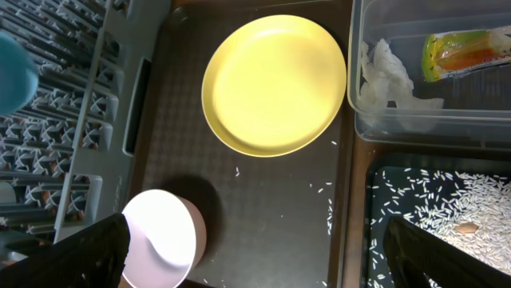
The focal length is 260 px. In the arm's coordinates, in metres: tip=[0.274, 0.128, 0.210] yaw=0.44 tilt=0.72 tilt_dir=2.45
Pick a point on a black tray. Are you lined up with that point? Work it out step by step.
Black tray: at (391, 163)
Where the gripper would land if lowered vertically: (320, 211)
Gap right in the picture ~ 0.076 m
Gap up in the picture ~ 0.051 m
Picture right, in the arm's axes = (cos(yaw), sin(yaw)) = (cos(0.44), sin(0.44)) = (0.905, 0.426)
Picture up, in the arm's axes = (-sin(yaw), cos(yaw)) = (-0.426, 0.905)
Move = gap right * picture right + gap up * picture up = 0.076 * (0.905, 0.426) + 0.051 * (-0.426, 0.905) = (0.047, 0.079) m
Goal = tip + move = (0.274, 0.128) + (0.047, 0.079) = (0.321, 0.207) m
Length of the move = sqrt(0.047**2 + 0.079**2) = 0.092 m
Lined up (within 0.02 m)? 0.092 >= 0.02, so no
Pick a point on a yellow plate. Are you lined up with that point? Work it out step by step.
Yellow plate: at (274, 84)
Where the gripper would land if lowered vertically: (320, 211)
Gap right in the picture ~ -0.051 m
Gap up in the picture ~ 0.160 m
Picture right, in the arm's axes = (cos(yaw), sin(yaw)) = (cos(0.44), sin(0.44)) = (0.905, 0.426)
Picture up, in the arm's axes = (-sin(yaw), cos(yaw)) = (-0.426, 0.905)
Move = gap right * picture right + gap up * picture up = -0.051 * (0.905, 0.426) + 0.160 * (-0.426, 0.905) = (-0.114, 0.123) m
Goal = tip + move = (0.274, 0.128) + (-0.114, 0.123) = (0.160, 0.251) m
Length of the move = sqrt((-0.114)**2 + 0.123**2) = 0.168 m
Lined up (within 0.02 m)? 0.168 >= 0.02, so no
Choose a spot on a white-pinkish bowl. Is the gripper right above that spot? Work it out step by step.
White-pinkish bowl: at (164, 218)
Where the gripper would land if lowered vertically: (320, 211)
Gap right in the picture ~ -0.206 m
Gap up in the picture ~ -0.013 m
Picture right, in the arm's axes = (cos(yaw), sin(yaw)) = (cos(0.44), sin(0.44)) = (0.905, 0.426)
Picture up, in the arm's axes = (-sin(yaw), cos(yaw)) = (-0.426, 0.905)
Move = gap right * picture right + gap up * picture up = -0.206 * (0.905, 0.426) + (-0.013) * (-0.426, 0.905) = (-0.181, -0.100) m
Goal = tip + move = (0.274, 0.128) + (-0.181, -0.100) = (0.093, 0.028) m
Length of the move = sqrt((-0.181)**2 + (-0.100)**2) = 0.207 m
Lined up (within 0.02 m)? 0.207 >= 0.02, so no
